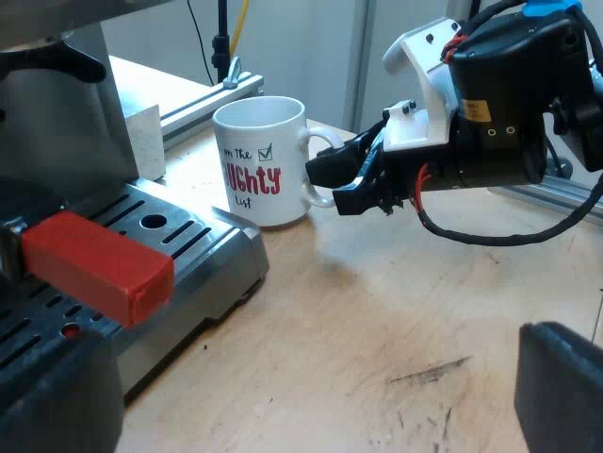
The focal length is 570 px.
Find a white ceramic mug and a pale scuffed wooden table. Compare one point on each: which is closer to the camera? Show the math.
White ceramic mug: pixel (259, 165), depth ≈ 47.4 cm
Pale scuffed wooden table: pixel (377, 359), depth ≈ 41.1 cm
Depths: 41.1 < 47.4
Closer to the camera: pale scuffed wooden table
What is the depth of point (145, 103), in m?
0.543
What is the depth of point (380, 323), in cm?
44.1
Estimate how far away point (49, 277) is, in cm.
18.2
